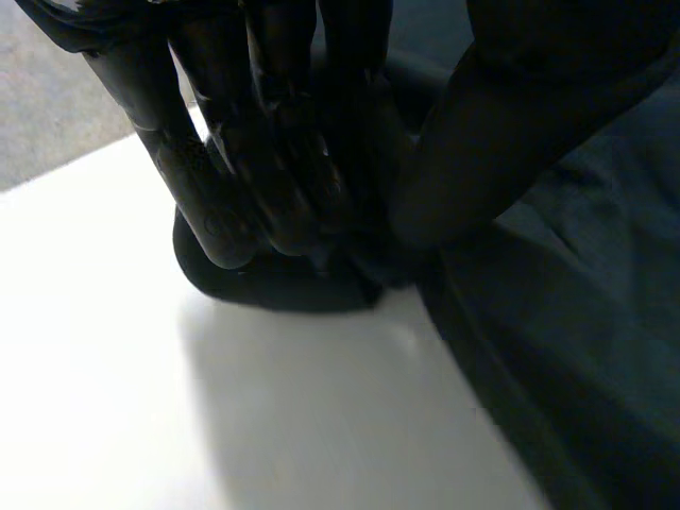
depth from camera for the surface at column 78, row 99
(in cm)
55.4 cm.

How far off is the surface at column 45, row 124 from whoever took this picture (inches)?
21.4 in.

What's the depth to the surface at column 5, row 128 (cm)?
52.5 cm.

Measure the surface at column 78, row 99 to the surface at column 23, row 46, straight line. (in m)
0.075 m.

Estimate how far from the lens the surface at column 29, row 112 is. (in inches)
20.9 in.

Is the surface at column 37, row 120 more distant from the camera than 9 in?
Yes.

